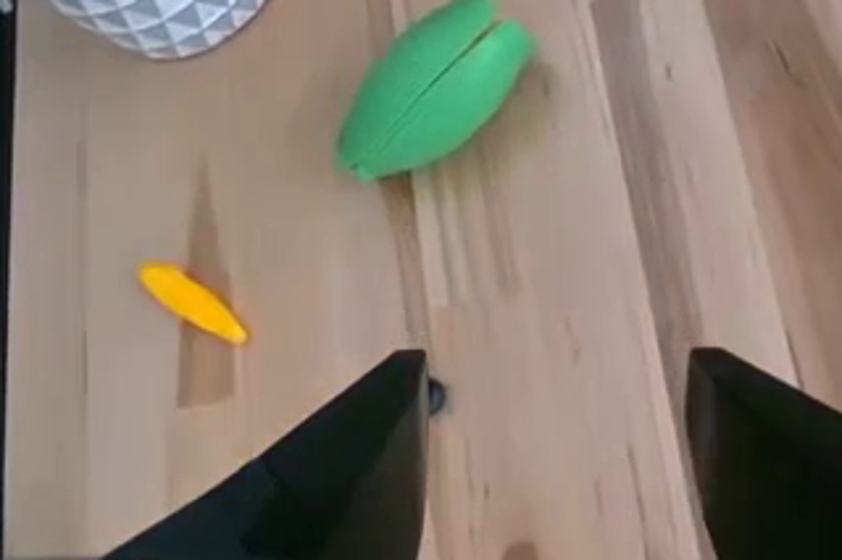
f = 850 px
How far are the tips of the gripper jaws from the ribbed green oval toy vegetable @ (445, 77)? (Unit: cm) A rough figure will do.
Something like 22 cm.
